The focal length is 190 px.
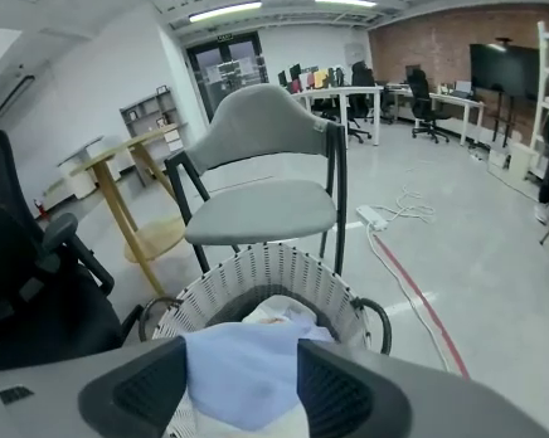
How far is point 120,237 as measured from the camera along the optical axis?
1.398 metres

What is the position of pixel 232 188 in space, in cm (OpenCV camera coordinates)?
(-41.5, -31.5, 187.1)

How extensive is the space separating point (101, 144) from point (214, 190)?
7.019 ft

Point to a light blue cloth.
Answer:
(243, 371)

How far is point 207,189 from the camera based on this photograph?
1.978 metres

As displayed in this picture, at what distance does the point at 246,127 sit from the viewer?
0.700 m

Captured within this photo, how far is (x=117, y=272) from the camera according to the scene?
1008mm

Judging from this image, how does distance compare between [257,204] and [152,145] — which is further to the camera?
[152,145]

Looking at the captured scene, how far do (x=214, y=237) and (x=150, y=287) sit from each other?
756 mm

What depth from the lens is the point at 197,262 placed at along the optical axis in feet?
3.337

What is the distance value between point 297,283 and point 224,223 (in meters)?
0.251

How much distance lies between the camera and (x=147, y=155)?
682 millimetres

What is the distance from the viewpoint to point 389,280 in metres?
0.779

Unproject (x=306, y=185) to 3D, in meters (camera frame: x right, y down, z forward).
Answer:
(0.109, -0.113, 0.653)

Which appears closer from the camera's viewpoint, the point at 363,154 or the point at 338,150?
the point at 338,150

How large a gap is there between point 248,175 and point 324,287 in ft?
6.137

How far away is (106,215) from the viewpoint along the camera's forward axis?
1.678 meters

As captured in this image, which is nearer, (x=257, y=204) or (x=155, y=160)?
(x=257, y=204)
